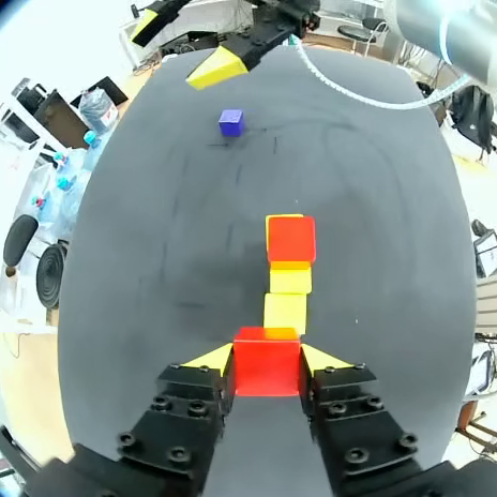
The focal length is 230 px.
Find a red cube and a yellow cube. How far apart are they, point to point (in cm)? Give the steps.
Red cube: at (290, 235), depth ≈ 14.4 cm
Yellow cube: at (285, 310), depth ≈ 16.3 cm
Gap across the image ≈ 5.3 cm
Depth gap = 16.3 - 14.4 = 1.9 cm
Straight-line distance = sqrt(gap across the image^2 + depth gap^2) = sqrt(5.3^2 + 1.9^2) = 5.6 cm
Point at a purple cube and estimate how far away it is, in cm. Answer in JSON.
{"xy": [230, 122], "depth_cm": 27.9}
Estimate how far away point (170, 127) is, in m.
0.32
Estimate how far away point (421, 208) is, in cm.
27.0
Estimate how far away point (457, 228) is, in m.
0.26
